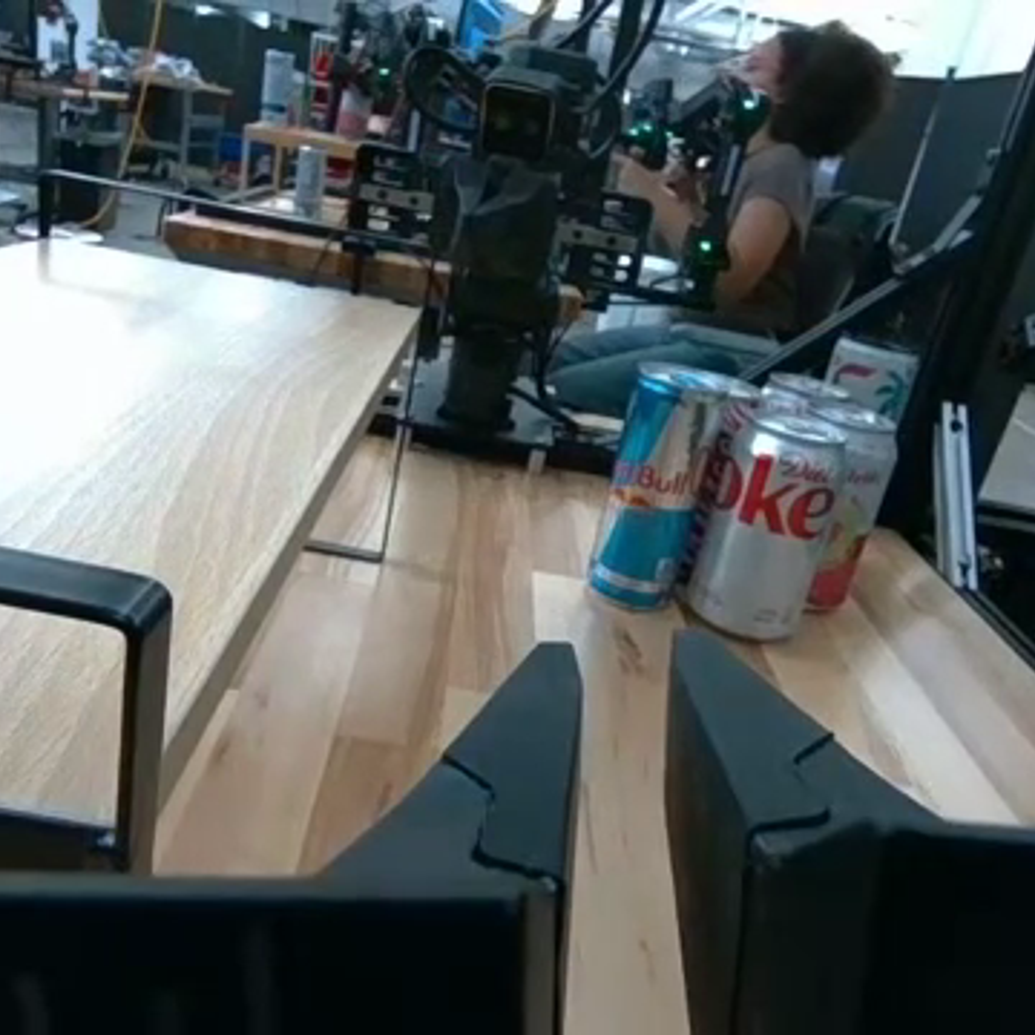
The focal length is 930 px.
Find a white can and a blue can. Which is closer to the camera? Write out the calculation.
White can: at (875, 372), depth ≈ 64.0 cm
Blue can: at (677, 406), depth ≈ 50.5 cm
Compare the depths: 50.5 < 64.0
Closer: blue can
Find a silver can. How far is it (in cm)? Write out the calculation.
Location: (771, 504)
Edge pixels: (736, 635), (795, 418)
Span in the image = sqrt((795 - 736)^2 + (635 - 418)^2) = 225 px
Actual span ≈ 12.5 cm
Depth = focal length * actual span / span in the image = 930 * 12.5 / 225 = 51.7 cm
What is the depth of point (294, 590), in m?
0.490
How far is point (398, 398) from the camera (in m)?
0.763
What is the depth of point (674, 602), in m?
0.558
